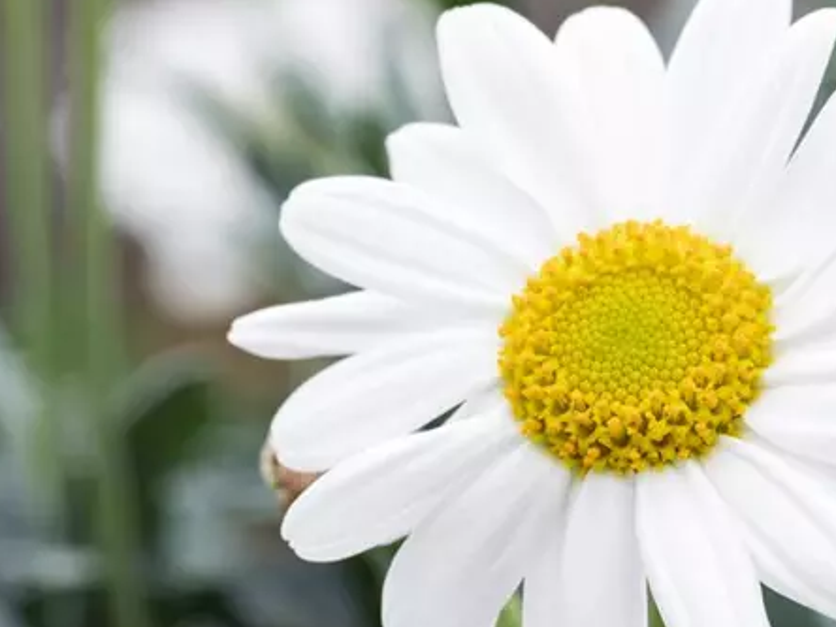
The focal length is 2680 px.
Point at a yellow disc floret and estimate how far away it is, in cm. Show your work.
Position in the image: (635, 347)
Edge pixels: (513, 405), (765, 287)
Apparent size = sqrt((765 - 513)**2 + (405 - 287)**2) = 278 px
True size ~ 1.5 cm
Distance = focal length * true size / apparent size = 2680 * 1.5 / 278 = 14.5 cm
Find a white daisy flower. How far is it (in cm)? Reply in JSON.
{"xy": [631, 345], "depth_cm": 14.3}
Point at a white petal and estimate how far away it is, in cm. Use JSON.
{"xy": [605, 616], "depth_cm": 13.9}
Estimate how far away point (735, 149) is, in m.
0.14
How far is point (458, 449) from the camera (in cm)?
14.0
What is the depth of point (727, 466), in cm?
14.0
